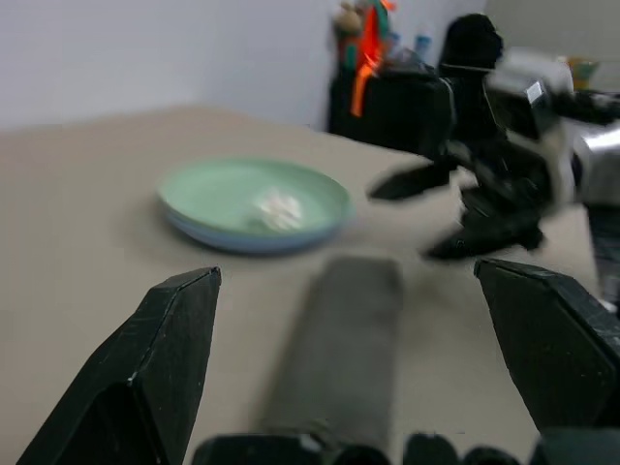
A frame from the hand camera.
(1) Determine whether the surface at 313,203 or the surface at 193,317 is closer to the camera.
Solution: surface at 193,317
(2) Depth reading at the surface at 611,134, in millimeters? Roughly is fine.
Solution: 244
(3) Work out how far the surface at 122,242 is from the camera's viewpoint. (in millimeters) Roughly is fine.
Solution: 336
(4) dist the surface at 611,134 to the surface at 193,317, in millimeters? Roughly is fine.
Solution: 286
(5) distance camera the surface at 588,106
(in millimeters) Roughly is fine.
Solution: 203
